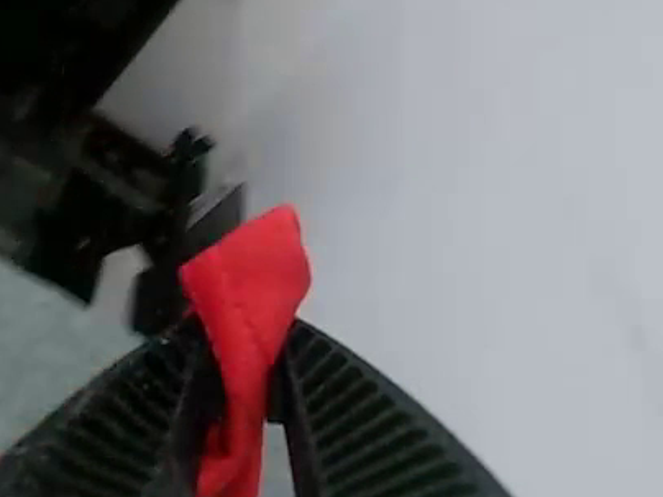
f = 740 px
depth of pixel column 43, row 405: 18in
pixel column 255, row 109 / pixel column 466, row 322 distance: 24in
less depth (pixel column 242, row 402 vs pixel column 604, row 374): Pixel column 242, row 402
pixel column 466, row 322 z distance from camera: 26in
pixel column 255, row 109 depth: 45in
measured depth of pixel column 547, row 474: 22in
